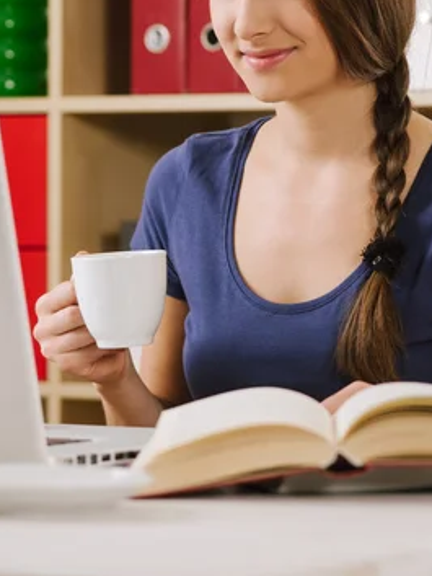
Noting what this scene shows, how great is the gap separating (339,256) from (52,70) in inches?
78.6

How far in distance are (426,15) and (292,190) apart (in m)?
1.41

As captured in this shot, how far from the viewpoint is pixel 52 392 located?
4527 millimetres

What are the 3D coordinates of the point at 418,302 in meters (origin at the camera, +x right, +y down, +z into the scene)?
(0.20, 0.01, 2.64)

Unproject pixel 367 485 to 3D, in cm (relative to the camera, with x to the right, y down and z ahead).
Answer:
(10, 13, 172)

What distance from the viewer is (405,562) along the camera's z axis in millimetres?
1317

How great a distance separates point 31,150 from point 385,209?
2046mm

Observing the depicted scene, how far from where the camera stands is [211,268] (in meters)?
2.78

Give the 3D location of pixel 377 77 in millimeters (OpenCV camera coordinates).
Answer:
(169, -221, 2756)

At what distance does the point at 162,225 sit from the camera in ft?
9.72

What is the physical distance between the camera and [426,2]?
4067mm

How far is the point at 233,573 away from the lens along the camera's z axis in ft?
3.99

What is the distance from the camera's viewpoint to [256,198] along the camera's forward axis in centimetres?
284

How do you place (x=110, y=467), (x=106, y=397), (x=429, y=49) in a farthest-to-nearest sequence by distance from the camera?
1. (x=429, y=49)
2. (x=106, y=397)
3. (x=110, y=467)

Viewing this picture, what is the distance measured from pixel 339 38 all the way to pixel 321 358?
0.33m

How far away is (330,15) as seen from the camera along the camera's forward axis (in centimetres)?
264

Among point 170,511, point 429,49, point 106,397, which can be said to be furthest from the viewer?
point 429,49

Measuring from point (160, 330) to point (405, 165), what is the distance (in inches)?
14.3

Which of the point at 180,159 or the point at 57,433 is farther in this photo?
the point at 180,159

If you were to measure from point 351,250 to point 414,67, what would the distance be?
1.48 m

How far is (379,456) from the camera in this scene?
1.66m

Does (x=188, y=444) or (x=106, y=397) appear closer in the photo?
(x=188, y=444)

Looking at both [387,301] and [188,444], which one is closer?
[188,444]
